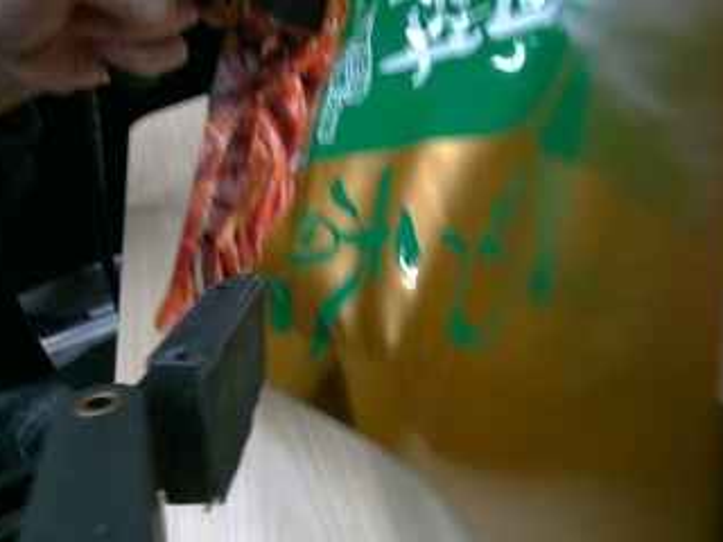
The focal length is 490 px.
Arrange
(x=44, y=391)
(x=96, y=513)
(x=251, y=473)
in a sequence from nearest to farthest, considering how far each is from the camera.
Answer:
(x=96, y=513)
(x=251, y=473)
(x=44, y=391)

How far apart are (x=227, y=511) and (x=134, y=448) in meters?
0.14

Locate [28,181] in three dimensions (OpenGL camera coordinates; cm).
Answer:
(-22.8, 6.1, -32.9)

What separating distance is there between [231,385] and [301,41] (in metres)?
0.13

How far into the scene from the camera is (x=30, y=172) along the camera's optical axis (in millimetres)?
331

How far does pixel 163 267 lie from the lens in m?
0.29

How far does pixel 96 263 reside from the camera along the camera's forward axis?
1068 millimetres

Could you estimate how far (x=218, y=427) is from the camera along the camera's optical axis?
6.8cm

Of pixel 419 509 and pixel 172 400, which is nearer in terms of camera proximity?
pixel 172 400

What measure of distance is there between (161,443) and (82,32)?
0.671 ft

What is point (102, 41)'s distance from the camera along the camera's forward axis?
0.676ft

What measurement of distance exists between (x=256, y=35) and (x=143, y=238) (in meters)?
0.18

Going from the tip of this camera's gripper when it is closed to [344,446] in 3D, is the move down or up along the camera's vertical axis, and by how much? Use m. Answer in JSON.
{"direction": "down", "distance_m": 0.060}

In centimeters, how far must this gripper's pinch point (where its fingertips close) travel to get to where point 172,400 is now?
5.9

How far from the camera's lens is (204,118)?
42.1cm

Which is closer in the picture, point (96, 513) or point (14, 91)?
point (96, 513)

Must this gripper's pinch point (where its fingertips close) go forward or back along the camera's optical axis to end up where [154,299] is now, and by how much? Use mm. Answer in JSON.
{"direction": "forward", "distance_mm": 157}

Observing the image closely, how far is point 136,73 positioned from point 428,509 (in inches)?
8.45

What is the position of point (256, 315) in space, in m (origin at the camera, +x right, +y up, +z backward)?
(-0.019, -0.008, -0.089)

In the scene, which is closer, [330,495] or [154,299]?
[330,495]

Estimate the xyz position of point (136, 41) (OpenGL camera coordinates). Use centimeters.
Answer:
(-9.4, 9.6, -20.2)

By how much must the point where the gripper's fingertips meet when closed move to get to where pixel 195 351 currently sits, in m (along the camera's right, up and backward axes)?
(-0.030, -0.005, 0.044)

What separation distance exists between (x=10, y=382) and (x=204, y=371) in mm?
454

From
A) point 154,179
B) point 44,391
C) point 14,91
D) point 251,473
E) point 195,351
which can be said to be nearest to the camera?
point 195,351

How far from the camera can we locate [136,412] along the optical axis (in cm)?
6.0

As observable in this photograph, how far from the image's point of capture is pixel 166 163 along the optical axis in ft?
1.24

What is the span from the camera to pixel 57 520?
0.05 meters
